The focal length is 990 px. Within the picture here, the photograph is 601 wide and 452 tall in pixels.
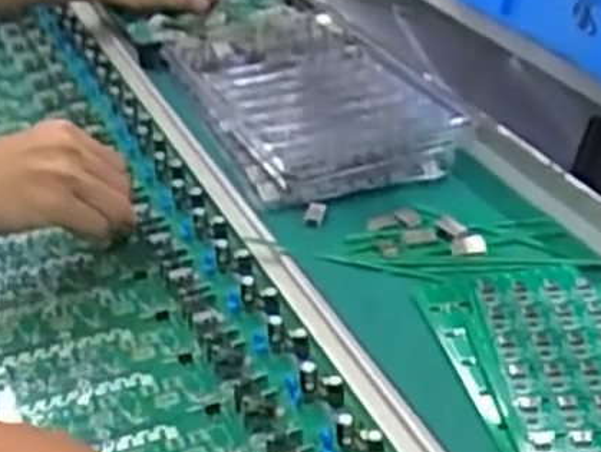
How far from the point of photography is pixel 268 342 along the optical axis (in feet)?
1.940

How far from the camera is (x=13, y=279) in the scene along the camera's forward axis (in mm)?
674

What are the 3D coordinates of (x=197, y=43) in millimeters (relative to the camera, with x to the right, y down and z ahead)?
(-93, -165, 905)

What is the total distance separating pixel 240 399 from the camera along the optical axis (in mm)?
537

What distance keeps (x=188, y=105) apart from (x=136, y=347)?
323mm

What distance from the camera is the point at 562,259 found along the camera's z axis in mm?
645

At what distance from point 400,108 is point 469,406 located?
1.067ft

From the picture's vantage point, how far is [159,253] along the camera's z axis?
65.8 centimetres

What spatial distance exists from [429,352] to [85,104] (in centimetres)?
43.4

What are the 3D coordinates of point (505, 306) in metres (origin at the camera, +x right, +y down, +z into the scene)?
(0.124, 0.048, 0.588)

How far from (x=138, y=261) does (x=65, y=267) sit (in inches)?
2.20

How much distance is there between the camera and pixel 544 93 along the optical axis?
104.1 centimetres

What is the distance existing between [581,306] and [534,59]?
46.8 centimetres

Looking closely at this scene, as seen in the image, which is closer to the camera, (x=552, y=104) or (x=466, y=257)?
(x=466, y=257)

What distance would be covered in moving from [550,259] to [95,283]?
0.992 ft

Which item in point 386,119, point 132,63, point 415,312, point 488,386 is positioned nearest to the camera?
point 488,386

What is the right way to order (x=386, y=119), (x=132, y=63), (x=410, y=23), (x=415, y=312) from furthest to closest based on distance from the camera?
1. (x=410, y=23)
2. (x=132, y=63)
3. (x=386, y=119)
4. (x=415, y=312)

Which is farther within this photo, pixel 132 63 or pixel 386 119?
pixel 132 63

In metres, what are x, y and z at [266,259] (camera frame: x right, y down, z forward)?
(-0.023, 0.022, 0.660)

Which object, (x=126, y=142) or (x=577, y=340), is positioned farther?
(x=126, y=142)

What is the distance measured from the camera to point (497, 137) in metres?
0.730

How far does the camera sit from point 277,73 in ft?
2.739

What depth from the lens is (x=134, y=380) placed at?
1.880ft
